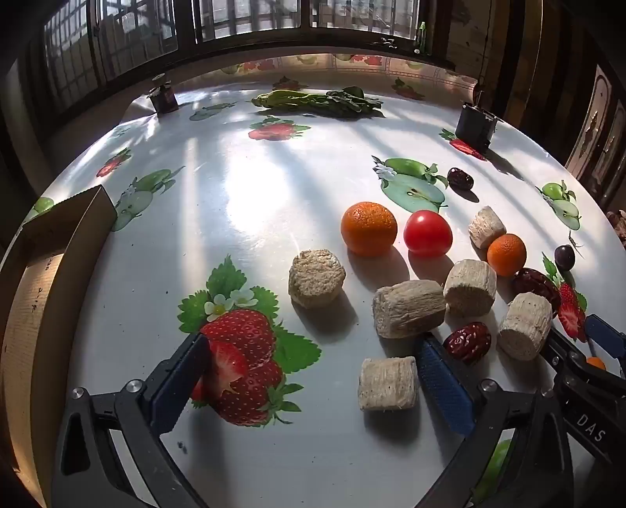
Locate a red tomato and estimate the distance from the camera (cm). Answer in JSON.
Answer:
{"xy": [427, 233], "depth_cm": 12.8}

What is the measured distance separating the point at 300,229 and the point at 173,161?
0.193 metres

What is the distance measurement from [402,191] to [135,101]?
66.3cm

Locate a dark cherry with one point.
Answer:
(565, 257)

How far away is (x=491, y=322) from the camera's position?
11.5cm

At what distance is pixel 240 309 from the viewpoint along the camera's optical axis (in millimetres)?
123

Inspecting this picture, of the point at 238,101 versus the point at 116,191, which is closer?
the point at 116,191

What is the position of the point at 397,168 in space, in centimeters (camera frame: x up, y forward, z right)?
(9.0, 20.6, 8.1)

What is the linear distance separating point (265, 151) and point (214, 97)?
14.23 inches

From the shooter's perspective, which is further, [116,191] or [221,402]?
[116,191]

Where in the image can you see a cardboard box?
(42, 296)

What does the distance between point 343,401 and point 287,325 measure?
0.153ft

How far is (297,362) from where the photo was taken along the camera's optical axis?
10.7cm

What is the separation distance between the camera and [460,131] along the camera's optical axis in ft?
0.884

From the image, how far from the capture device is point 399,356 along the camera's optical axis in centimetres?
10.8

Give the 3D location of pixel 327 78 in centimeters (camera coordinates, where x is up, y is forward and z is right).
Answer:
(41.0, 41.8, 3.4)

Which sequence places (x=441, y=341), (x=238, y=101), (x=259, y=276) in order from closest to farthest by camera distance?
(x=441, y=341), (x=259, y=276), (x=238, y=101)

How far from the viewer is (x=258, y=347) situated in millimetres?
111

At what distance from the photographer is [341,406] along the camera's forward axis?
3.71 inches

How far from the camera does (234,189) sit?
184 mm
